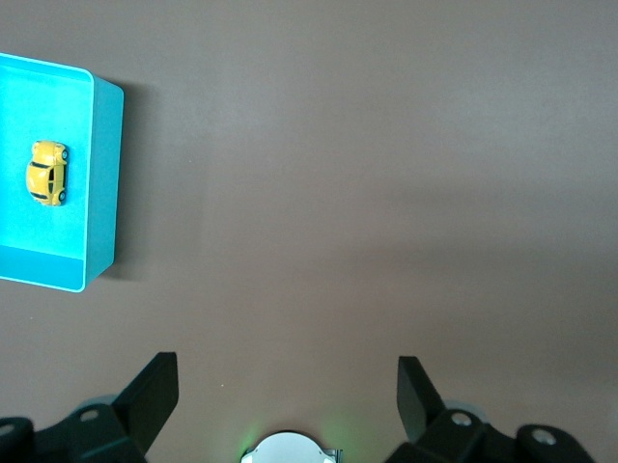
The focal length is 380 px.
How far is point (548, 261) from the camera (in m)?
0.64
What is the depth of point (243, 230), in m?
0.64
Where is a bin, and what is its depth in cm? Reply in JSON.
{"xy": [101, 173], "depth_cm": 56.0}
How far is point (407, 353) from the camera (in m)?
0.69
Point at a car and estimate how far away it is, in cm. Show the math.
Location: (47, 173)
Endpoints: (44, 204), (48, 141)
Apparent size = sqrt((48 - 44)^2 + (204 - 141)^2) = 63 px
Real size ≈ 10.2 cm
Depth = focal length * real size / apparent size = 380 * 10.2 / 63 = 61.5 cm
